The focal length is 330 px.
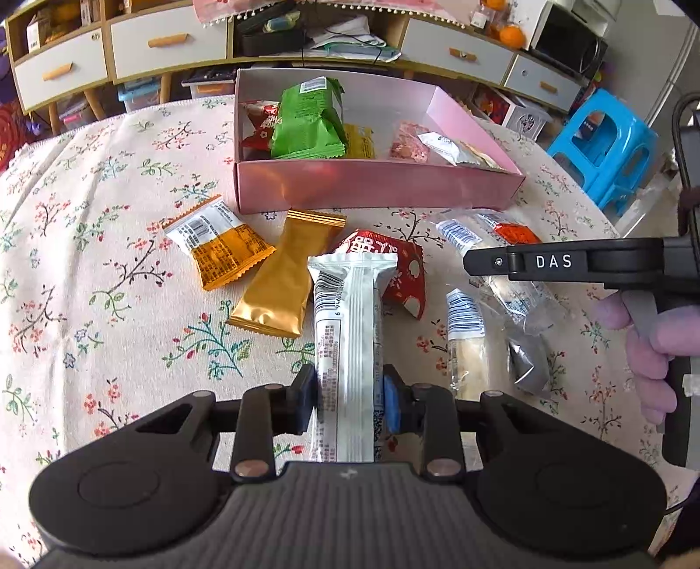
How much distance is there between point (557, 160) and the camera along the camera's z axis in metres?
1.107

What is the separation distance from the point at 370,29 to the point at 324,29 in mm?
225

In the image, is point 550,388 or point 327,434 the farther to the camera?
point 550,388

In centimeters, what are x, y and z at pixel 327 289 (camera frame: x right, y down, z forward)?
(-1.0, -0.4, 15.4)

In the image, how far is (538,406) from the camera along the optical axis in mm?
179

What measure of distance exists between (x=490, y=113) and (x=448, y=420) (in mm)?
1530

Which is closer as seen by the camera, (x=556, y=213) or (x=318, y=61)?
(x=556, y=213)

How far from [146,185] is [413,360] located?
243 mm

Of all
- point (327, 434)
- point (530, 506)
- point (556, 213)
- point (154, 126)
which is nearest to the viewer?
point (530, 506)

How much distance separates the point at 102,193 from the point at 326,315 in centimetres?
22.8

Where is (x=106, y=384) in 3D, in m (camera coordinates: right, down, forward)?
(-0.132, 0.048, 0.139)

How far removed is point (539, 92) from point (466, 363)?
4.788 ft

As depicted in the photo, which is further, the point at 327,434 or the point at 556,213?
the point at 556,213

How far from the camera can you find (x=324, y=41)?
30.07 inches

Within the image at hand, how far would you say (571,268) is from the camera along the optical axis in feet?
0.402

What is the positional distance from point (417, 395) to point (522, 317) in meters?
0.129

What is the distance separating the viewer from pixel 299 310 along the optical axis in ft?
0.549

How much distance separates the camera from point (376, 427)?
0.410ft

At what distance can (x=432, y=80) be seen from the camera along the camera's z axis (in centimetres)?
114.3

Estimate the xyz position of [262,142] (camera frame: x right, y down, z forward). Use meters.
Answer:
(-0.071, -0.129, 0.244)

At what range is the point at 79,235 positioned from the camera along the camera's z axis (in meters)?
0.182

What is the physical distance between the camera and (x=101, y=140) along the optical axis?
24.6 cm

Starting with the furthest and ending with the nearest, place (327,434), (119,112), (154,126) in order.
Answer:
(119,112), (154,126), (327,434)
